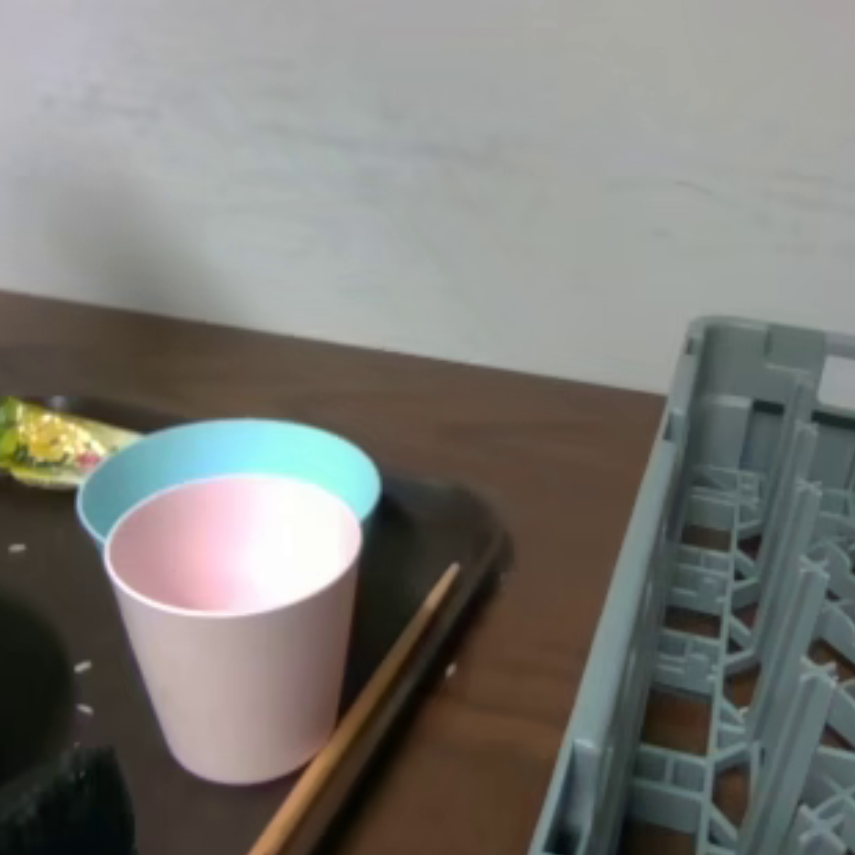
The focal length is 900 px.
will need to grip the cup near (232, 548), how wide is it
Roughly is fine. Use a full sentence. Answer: The cup near (232, 548) is roughly 62 millimetres across.
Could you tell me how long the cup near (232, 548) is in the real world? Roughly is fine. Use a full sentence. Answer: The physical length of the cup near (232, 548) comes to roughly 99 millimetres.
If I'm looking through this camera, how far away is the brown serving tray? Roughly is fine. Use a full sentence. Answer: From the viewpoint of this photo, the brown serving tray is 315 millimetres away.
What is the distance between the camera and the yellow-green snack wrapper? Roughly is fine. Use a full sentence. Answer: The yellow-green snack wrapper has a depth from the camera of 448 millimetres.
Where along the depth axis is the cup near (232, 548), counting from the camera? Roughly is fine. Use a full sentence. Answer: From the lens, the cup near (232, 548) is about 303 millimetres away.
